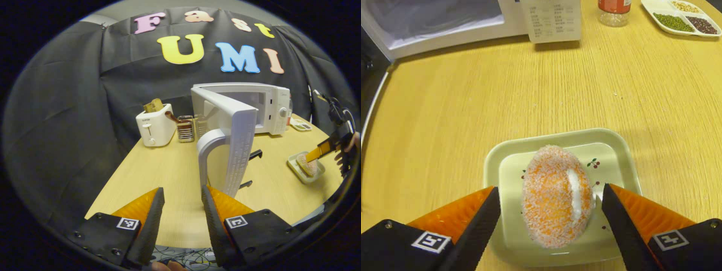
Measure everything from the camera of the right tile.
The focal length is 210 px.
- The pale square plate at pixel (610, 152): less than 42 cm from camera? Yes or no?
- Yes
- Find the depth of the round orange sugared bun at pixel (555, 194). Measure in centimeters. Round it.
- 17 cm
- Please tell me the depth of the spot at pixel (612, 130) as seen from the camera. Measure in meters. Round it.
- 0.23 m
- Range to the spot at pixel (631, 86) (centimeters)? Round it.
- 25 cm
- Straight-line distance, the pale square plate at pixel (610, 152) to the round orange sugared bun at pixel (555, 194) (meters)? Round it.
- 0.08 m
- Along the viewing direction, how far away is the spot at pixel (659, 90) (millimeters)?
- 237 mm
